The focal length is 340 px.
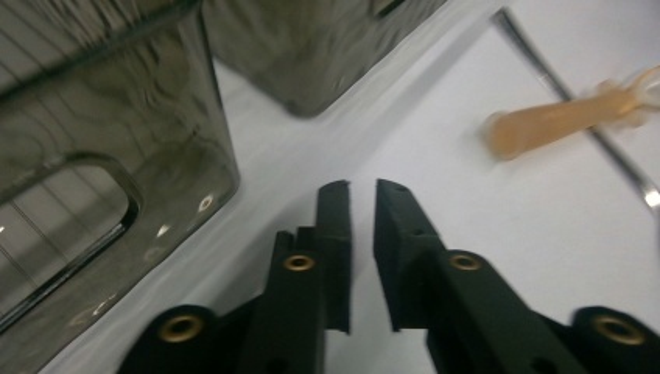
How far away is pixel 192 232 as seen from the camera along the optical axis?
0.119 meters

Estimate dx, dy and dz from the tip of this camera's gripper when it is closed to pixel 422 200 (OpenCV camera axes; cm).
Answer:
(2.8, -0.2, 2.2)

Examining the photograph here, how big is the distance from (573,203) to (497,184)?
0.034m

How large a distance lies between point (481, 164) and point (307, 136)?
7.7 cm

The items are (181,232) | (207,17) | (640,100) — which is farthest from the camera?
(640,100)

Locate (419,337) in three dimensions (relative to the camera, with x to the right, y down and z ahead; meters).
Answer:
(0.030, 0.050, 0.112)

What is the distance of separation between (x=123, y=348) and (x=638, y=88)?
0.262 meters

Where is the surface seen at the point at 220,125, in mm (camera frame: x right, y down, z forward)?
(-31, -17, 96)

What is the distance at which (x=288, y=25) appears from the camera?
110 mm

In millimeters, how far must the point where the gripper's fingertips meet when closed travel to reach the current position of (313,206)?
23

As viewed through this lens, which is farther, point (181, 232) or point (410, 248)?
point (181, 232)

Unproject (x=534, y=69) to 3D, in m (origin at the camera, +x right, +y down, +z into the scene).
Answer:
(0.109, -0.063, 0.179)

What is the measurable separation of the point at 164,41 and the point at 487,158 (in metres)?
0.133

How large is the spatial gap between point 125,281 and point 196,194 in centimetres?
3.4

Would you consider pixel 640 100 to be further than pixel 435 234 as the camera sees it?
Yes

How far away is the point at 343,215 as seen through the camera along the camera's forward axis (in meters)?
0.085

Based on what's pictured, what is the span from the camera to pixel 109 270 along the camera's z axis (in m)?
0.092

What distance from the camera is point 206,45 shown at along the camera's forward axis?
0.243ft

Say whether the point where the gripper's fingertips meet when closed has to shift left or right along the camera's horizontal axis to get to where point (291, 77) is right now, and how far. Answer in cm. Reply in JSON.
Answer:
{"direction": "left", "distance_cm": 2.4}

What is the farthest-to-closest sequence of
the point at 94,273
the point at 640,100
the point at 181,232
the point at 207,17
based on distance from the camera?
the point at 640,100, the point at 207,17, the point at 181,232, the point at 94,273

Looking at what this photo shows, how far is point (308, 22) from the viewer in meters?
0.106

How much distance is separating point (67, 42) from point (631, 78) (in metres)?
0.287

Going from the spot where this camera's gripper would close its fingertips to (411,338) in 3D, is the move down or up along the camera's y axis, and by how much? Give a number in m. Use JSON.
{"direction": "down", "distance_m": 0.043}

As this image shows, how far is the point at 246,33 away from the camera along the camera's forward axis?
12.7 cm

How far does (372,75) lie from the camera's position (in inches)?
6.48

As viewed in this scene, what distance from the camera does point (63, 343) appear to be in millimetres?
96

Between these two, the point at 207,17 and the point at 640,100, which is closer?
the point at 207,17
